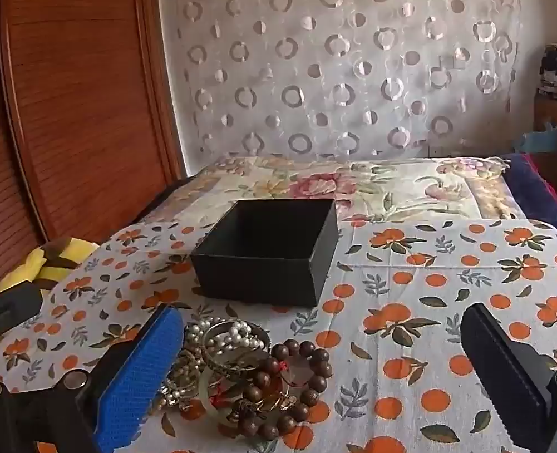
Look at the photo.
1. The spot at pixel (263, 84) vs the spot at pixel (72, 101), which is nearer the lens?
The spot at pixel (72, 101)
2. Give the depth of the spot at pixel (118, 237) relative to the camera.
54.1 centimeters
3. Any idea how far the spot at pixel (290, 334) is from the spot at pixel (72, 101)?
105.3 centimeters
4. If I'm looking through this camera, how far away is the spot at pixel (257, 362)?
24.9 centimeters
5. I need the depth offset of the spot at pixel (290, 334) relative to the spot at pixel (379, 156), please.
-184.0 centimeters
